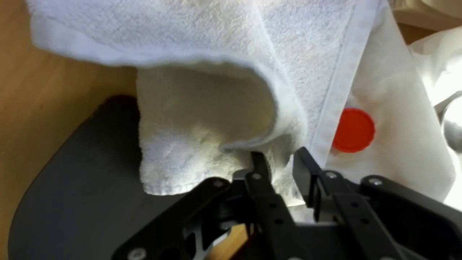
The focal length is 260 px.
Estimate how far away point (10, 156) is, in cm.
16.9
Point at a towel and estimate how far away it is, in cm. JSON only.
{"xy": [217, 36], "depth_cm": 13.5}
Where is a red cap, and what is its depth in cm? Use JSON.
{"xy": [353, 130], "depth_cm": 18.5}
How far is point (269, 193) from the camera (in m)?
0.106
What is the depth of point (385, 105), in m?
0.173
